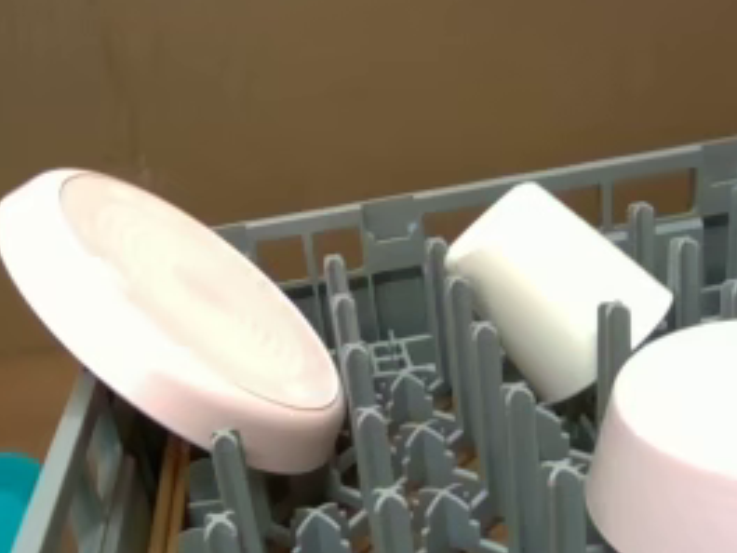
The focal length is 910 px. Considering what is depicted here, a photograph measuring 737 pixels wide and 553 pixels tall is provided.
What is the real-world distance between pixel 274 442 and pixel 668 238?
0.288 m

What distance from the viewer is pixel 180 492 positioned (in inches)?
15.27

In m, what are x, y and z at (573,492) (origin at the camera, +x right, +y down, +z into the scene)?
(0.061, 0.066, 0.277)

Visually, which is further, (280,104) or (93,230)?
(280,104)

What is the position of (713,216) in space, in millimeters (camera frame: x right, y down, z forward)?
(191, -32, 533)

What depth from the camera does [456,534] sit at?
370mm

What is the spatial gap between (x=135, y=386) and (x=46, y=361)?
0.338m

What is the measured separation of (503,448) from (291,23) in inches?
12.15

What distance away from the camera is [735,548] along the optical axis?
10.54 inches

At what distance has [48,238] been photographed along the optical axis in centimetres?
33.2

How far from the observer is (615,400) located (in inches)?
12.17

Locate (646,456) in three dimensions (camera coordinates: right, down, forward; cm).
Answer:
(8.5, 5.6, 28.7)

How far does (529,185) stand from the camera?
1.459 feet

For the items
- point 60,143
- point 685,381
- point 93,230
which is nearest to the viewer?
point 685,381

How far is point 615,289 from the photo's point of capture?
15.98 inches

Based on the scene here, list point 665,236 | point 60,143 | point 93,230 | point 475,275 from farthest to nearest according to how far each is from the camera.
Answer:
1. point 60,143
2. point 665,236
3. point 475,275
4. point 93,230

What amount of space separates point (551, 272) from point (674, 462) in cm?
14.5

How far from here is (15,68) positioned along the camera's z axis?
571 mm

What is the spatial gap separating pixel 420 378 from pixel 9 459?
0.228 metres

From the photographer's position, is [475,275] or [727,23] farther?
[727,23]

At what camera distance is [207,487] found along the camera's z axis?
398 mm

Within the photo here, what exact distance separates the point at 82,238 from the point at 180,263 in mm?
68

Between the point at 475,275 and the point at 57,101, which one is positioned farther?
the point at 57,101
